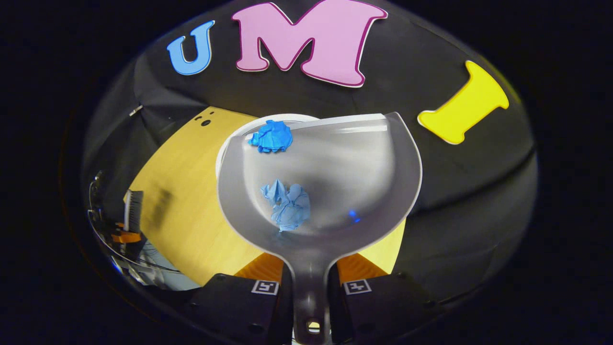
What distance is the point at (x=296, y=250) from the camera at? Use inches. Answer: approximately 4.4 in
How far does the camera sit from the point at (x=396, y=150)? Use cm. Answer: approximately 13.1 cm
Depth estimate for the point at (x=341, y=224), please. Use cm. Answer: approximately 12.9 cm
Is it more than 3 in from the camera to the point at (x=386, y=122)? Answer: yes
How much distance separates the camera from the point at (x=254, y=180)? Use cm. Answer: approximately 16.0 cm
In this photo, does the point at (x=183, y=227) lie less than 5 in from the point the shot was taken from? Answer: no
